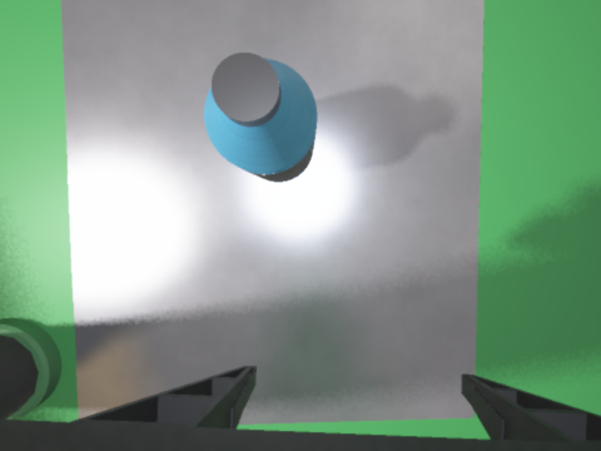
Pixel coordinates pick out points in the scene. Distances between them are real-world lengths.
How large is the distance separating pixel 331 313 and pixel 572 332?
9.56 inches

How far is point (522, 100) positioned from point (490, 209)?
108mm

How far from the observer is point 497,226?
1.182ft

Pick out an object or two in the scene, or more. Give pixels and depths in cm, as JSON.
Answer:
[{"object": "bottle", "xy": [254, 105], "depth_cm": 17.3}]

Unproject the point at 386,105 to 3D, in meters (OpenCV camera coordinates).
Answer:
(0.081, -0.112, 0.355)

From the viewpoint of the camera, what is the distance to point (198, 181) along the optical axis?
0.363 meters

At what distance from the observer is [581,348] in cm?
36.6

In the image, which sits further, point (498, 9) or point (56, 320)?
point (56, 320)

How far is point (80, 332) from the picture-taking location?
375 millimetres

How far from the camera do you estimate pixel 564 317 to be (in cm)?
36.4

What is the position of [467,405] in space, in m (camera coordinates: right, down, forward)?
(0.167, 0.179, 0.372)

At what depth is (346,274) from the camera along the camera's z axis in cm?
36.6

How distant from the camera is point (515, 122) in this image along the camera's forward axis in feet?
1.161

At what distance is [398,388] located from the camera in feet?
1.220

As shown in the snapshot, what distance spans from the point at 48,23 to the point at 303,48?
0.227m

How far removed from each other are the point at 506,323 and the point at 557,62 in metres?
0.257
